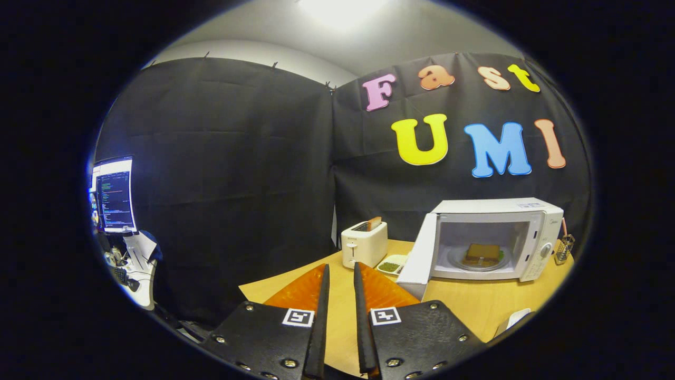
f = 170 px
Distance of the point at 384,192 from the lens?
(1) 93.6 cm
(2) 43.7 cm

1

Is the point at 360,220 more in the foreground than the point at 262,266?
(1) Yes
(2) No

2

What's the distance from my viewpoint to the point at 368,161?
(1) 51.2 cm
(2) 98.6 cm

2

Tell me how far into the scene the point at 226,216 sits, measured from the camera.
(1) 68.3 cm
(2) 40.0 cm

1

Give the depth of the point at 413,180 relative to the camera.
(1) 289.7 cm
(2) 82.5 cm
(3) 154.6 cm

2

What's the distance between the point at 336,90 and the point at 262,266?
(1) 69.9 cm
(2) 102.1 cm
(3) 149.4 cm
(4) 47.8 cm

3

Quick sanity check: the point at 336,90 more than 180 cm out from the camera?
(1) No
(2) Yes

1

